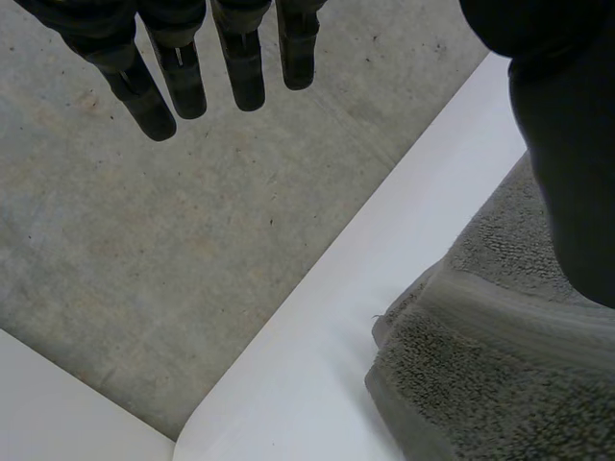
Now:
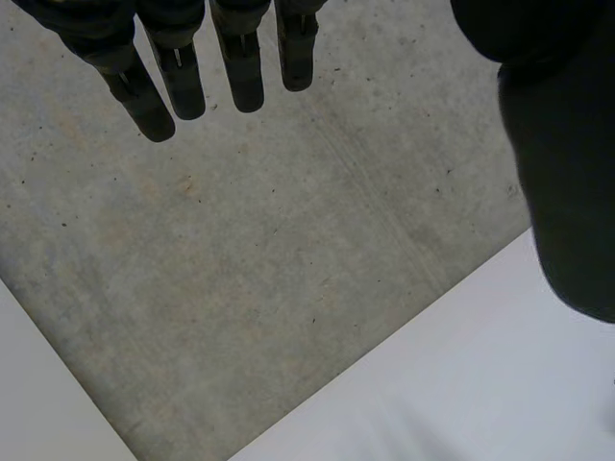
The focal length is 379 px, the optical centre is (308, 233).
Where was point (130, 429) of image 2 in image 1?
[103, 380]
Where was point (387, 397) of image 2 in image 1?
[362, 265]
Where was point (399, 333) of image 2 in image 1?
[360, 214]
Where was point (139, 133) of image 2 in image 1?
[12, 48]
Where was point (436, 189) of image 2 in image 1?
[366, 59]
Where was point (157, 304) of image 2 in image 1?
[95, 243]
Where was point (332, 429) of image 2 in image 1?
[314, 313]
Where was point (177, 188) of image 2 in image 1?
[80, 107]
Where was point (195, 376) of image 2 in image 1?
[160, 308]
